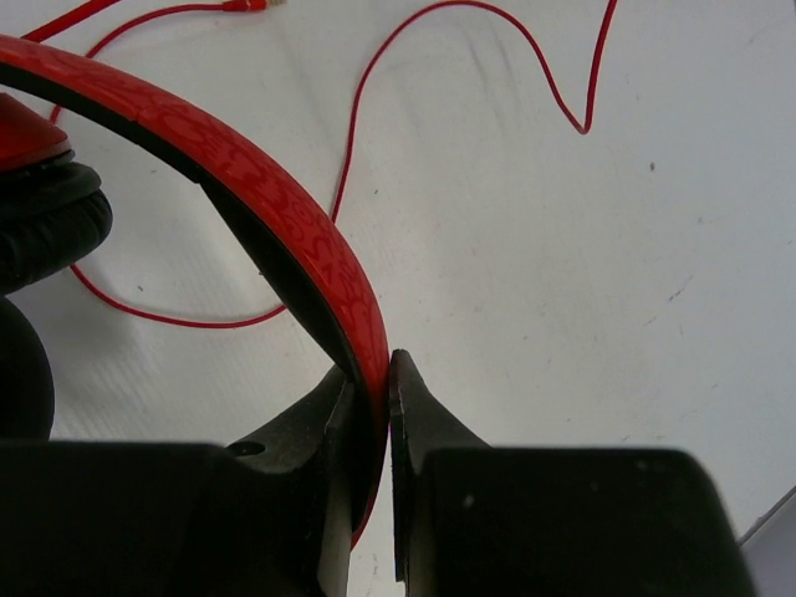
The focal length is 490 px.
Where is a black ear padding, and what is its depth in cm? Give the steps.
Location: (56, 217)
Edge pixels: (31, 168), (60, 268)
Size in the image = √((60 - 31)² + (268 - 168)²) = 104 px
True size ≈ 2.4 cm
Depth = focal length × true size / size in the image = 490 × 2.4 / 104 = 11.3 cm
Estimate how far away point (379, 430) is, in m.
0.11
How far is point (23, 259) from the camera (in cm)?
10.8
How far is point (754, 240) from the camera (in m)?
0.46
